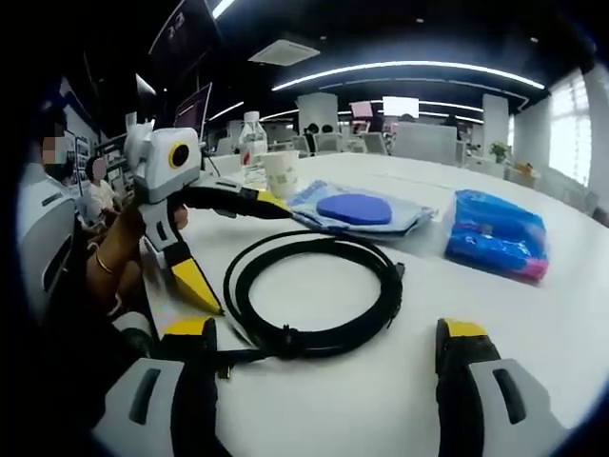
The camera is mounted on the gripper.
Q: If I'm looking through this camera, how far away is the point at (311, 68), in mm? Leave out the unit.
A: 2755
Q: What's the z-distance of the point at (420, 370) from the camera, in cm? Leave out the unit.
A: 8.5
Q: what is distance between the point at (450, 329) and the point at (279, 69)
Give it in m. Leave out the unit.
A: 4.070
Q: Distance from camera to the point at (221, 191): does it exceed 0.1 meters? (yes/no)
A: Yes
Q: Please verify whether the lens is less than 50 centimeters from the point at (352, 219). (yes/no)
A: Yes
